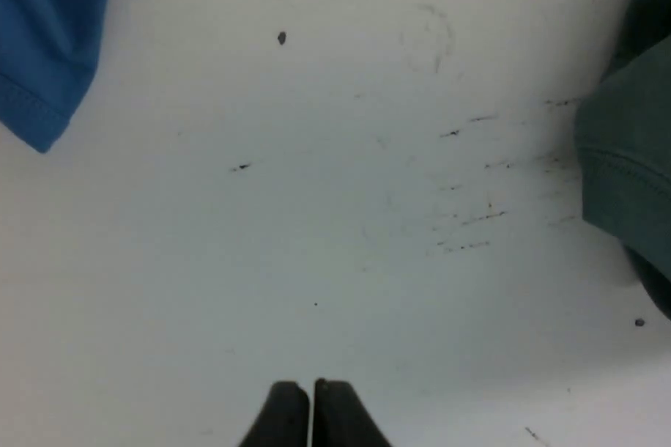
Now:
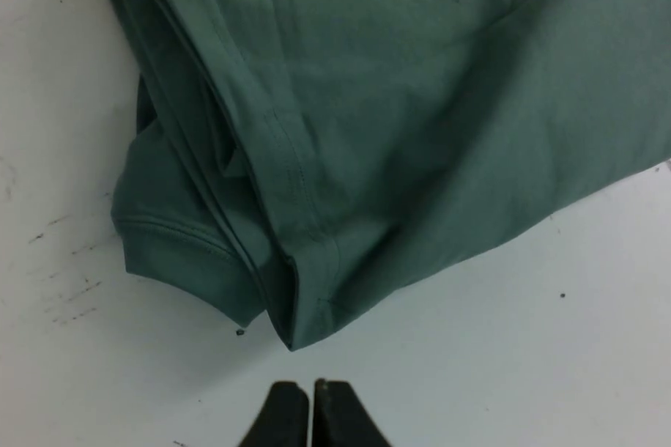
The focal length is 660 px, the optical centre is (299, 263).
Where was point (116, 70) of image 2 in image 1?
out of view
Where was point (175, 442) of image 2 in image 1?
[527, 429]
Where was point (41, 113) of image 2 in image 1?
out of view
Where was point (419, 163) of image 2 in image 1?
out of view
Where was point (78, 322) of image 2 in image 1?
[465, 254]
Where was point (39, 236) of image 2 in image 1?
[453, 132]
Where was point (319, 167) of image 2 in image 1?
out of view
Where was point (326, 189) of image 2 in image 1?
out of view
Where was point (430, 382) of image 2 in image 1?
out of view
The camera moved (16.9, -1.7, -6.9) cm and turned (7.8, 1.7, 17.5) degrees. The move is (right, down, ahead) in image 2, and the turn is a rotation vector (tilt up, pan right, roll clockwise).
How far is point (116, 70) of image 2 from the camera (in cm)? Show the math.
In image 1: out of view, so can't triangulate
Depth by eye ~ 34.4 cm
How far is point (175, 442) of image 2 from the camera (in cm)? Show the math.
In image 1: (527, 429)
Lens distortion: small
With the camera's turn undone = (527, 429) rotated by (-7.8, -1.7, -17.5) degrees = (568, 448)
Parallax in x = 568 - 175 = 393 px
Pixels from centre = 568 - 299 = 269 px
Depth = (focal length * move right - pixels from centre * move ahead) / parallax = (660 * 16.9 - 269 * (-6.9)) / 393 = (11154 - (-1856.1)) / 393 = 13010.1 / 393 = 33.1 cm
